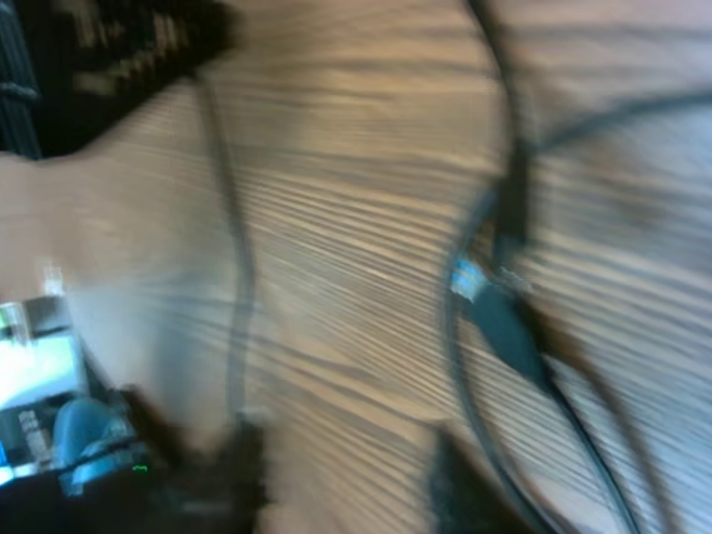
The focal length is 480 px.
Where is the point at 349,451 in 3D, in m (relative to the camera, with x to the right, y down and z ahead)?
(-0.003, 0.089, 0.231)

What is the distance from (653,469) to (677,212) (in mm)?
66

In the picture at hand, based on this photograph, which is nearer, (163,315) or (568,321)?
(568,321)

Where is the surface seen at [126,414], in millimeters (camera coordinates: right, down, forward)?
(-243, 156, 506)

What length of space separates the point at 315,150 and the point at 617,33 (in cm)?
12.1

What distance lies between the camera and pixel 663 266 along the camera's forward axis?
0.112 metres

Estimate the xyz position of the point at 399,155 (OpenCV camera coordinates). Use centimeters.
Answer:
(1.5, -3.9, 16.6)

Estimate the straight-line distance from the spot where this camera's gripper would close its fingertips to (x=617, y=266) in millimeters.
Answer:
78

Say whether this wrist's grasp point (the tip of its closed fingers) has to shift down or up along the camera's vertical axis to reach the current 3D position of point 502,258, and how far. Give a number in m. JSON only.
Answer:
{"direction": "up", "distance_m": 0.037}

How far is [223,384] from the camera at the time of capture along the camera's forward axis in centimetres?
33.5

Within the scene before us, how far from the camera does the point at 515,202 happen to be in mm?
137

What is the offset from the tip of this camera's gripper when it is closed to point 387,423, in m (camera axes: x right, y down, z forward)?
(0.014, 0.032, 0.108)

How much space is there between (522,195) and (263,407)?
8.54 inches

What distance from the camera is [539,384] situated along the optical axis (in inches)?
5.53

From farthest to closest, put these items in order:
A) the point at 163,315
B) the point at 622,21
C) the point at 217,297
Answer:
the point at 163,315, the point at 217,297, the point at 622,21

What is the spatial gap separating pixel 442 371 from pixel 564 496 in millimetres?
53

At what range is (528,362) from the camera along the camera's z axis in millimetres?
140

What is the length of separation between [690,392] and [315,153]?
15.2cm

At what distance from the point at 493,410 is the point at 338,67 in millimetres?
134

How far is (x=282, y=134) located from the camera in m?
0.217

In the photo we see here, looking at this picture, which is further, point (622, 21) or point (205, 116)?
point (205, 116)

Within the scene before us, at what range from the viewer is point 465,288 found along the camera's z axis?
0.516ft

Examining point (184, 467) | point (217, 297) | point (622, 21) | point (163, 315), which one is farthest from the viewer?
point (184, 467)

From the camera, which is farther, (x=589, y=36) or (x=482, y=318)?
(x=482, y=318)

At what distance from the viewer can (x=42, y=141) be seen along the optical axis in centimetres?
14.1

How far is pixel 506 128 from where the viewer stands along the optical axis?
0.440ft

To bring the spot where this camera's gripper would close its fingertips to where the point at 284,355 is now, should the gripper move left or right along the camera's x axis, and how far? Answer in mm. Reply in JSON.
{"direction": "left", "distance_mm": 38}
